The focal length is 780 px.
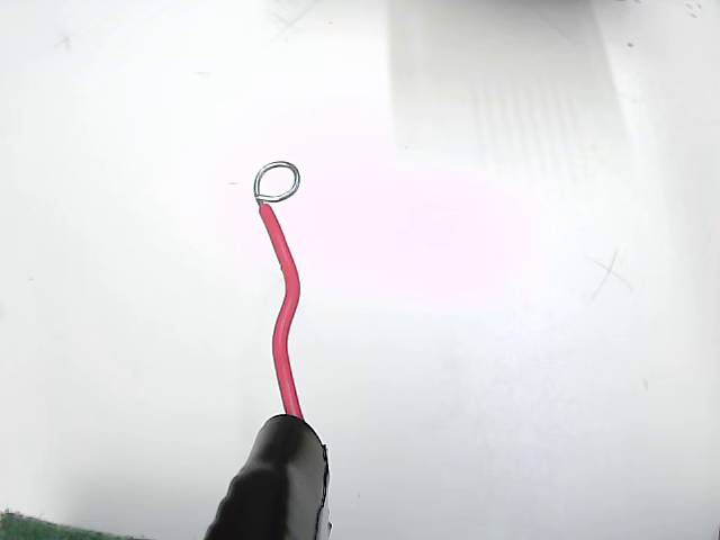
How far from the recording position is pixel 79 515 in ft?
0.744

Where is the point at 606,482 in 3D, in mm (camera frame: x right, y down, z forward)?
(72, 67, 230)

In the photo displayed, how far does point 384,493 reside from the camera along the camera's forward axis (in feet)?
0.758

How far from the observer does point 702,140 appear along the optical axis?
0.930ft

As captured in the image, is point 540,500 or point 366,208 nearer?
point 540,500

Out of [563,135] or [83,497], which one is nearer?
[83,497]

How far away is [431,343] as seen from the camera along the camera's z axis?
0.251 metres

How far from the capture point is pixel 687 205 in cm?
27.1

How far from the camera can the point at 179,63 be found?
304mm

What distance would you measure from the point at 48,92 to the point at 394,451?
0.211 meters

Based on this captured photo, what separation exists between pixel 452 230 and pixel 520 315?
0.039 m

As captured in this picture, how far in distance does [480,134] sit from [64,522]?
0.206m

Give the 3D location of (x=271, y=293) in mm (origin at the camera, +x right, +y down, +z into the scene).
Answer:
(-37, 7, 260)

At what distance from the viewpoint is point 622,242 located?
0.265 meters

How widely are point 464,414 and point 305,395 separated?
0.166ft

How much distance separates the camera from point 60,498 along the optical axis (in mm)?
229

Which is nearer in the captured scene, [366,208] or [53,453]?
[53,453]

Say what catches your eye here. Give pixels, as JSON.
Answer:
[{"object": "black sleeve", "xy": [273, 482]}, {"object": "red wire", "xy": [284, 315]}, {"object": "ring terminal", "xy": [277, 181]}]
